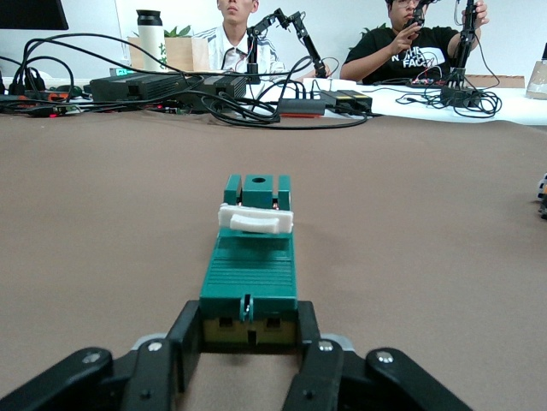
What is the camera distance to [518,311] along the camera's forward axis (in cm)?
17.7

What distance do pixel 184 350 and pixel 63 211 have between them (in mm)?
211

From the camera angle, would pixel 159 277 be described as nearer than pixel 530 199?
Yes

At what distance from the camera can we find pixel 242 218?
6.55 inches

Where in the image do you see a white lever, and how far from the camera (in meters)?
(255, 221), 0.166 meters

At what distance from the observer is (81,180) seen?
1.102 feet

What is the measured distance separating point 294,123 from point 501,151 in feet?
1.023

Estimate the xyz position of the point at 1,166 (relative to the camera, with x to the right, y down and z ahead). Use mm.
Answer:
(-308, -48, 368)

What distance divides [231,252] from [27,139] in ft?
1.524

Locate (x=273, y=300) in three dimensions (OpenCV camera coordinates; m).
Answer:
(-0.001, 0.039, 0.142)

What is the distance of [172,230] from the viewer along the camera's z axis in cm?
24.9

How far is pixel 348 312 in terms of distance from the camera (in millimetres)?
175

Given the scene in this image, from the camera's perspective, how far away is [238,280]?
5.98 inches

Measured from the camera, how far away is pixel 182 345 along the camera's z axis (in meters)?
0.124

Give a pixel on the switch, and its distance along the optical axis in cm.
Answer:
[253,266], 16.1 cm

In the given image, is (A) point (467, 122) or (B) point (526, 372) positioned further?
(A) point (467, 122)

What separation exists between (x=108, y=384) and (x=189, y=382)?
0.041 m

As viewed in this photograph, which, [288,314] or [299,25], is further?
[299,25]

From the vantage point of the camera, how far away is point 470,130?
21.95 inches
